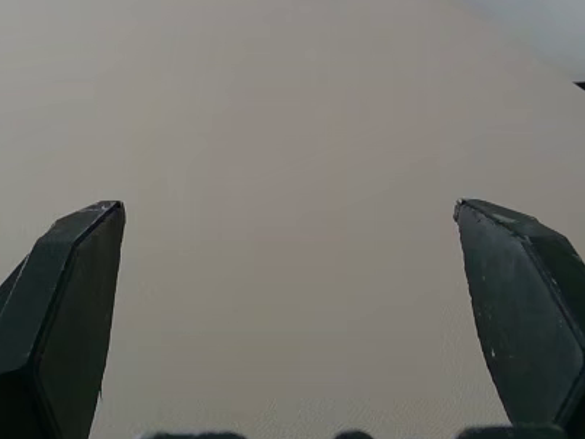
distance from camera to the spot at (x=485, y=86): 33.9 centimetres
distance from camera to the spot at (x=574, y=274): 9.3 centimetres
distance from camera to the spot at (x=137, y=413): 16.5 centimetres
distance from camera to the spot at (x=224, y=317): 19.2 centimetres
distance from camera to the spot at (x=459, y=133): 29.5 centimetres
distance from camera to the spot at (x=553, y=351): 8.8 centimetres
